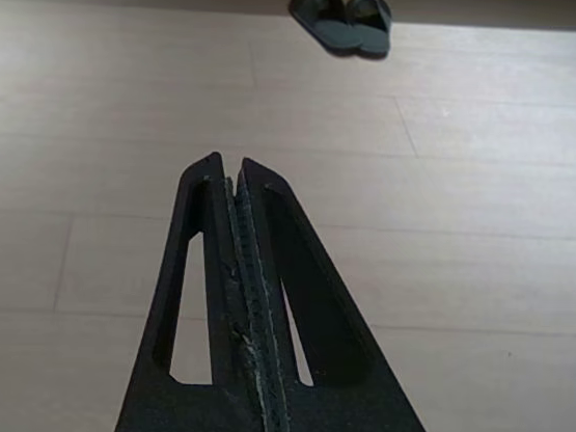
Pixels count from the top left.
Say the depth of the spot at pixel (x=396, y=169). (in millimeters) Approximately 1234 millimeters.
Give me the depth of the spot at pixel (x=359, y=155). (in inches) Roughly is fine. 49 inches.
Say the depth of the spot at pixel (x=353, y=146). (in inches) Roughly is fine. About 50 inches.
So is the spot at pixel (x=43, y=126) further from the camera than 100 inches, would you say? no
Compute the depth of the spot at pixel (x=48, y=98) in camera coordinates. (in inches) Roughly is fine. About 48 inches.
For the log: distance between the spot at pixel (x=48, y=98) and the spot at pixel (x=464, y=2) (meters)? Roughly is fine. It's about 1.10 meters.
